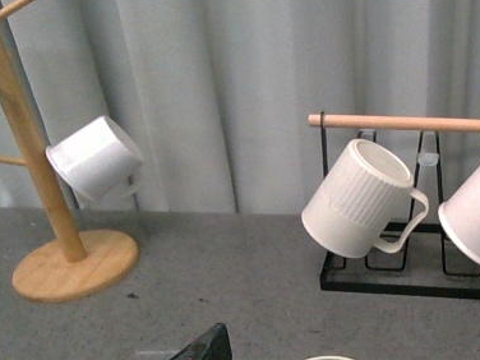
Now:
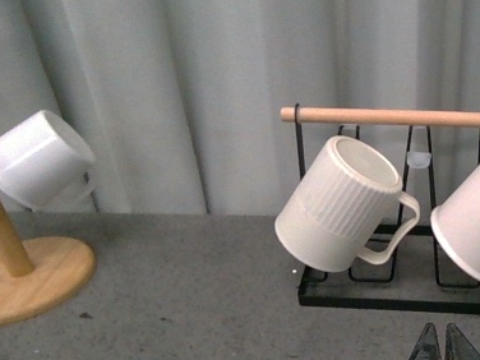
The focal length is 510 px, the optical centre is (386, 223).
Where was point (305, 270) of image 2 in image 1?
[326, 258]
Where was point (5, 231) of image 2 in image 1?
[66, 221]
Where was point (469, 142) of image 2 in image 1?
[474, 149]
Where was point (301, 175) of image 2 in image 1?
[325, 174]
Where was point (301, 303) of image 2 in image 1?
[323, 288]
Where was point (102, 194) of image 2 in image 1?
[143, 194]
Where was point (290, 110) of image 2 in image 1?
[316, 117]
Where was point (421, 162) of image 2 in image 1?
[431, 161]
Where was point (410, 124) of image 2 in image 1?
[421, 130]
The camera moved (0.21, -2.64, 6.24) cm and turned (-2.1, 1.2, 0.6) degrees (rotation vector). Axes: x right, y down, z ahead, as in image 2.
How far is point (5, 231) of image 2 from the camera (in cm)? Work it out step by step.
Match in image 1: (66, 221)
Lens distortion: too large to triangulate
Estimated depth ≈ 48.9 cm
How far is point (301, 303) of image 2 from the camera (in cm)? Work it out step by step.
Match in image 1: (323, 288)
Lens distortion: small
Corrected for the turn = (323, 288) rotated by (2.1, -1.2, -0.6) degrees = (313, 270)
Shift in y = 270 - 303 = -33 px
Pixels from centre = 270 - 223 = 47 px
Depth = (focal length · move down - pixels from centre · move ahead) / shift = (510 · (-2.64) - 47 · 6.24) / (-33) = (-1346.4 - 293.28) / (-33) = -1639.68 / (-33) = 49.7 cm
